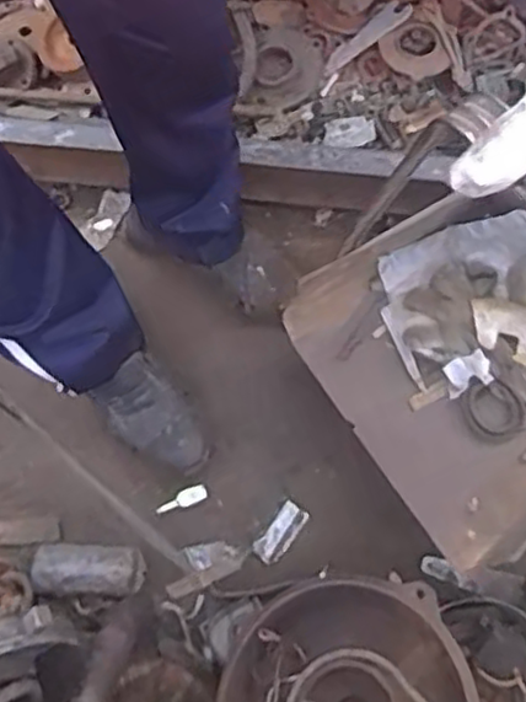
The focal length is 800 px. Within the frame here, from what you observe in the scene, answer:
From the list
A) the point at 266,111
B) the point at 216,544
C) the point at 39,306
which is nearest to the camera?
the point at 39,306

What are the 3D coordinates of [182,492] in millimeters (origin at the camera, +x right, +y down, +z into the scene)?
(-97, 170, 1034)

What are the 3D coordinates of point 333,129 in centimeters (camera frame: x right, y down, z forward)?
(10.2, -32.2, 112.4)

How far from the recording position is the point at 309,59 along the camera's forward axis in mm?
1160

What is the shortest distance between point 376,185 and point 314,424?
327 millimetres

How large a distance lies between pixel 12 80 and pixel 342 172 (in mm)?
512

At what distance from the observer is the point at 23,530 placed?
1.029 m

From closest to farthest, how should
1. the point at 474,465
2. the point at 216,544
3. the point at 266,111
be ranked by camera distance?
the point at 474,465 → the point at 216,544 → the point at 266,111

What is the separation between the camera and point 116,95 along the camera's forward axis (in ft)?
2.534

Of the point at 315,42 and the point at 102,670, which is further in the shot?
the point at 315,42

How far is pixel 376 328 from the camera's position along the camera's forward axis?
95.9 cm

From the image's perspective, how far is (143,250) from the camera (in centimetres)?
109.4

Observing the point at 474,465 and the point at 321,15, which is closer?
the point at 474,465

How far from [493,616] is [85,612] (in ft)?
1.519

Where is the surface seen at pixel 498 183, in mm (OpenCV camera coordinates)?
(112, -79, 366)

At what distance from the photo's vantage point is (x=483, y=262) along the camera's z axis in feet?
3.055

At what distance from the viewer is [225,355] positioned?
1076 mm

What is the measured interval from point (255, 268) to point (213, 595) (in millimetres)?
400

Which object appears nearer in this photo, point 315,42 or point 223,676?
point 223,676

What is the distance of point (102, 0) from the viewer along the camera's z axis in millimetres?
622

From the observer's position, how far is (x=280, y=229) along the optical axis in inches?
44.76

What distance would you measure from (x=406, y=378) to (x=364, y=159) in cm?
30.1

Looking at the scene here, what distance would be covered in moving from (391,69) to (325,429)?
53.4 centimetres
